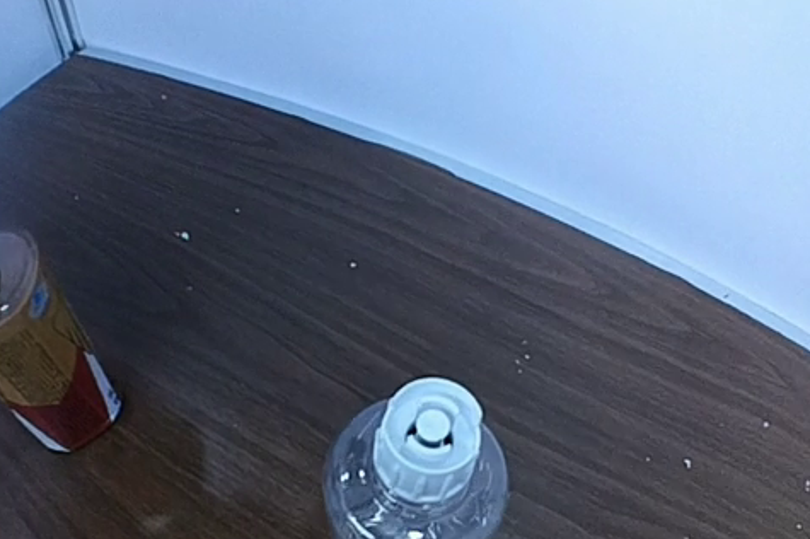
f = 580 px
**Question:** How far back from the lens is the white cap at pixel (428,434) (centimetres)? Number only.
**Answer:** 16.3

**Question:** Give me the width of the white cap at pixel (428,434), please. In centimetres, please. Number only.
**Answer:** 3.0

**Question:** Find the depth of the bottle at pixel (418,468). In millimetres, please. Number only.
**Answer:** 164

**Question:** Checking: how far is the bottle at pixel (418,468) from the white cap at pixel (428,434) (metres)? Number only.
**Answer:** 0.010

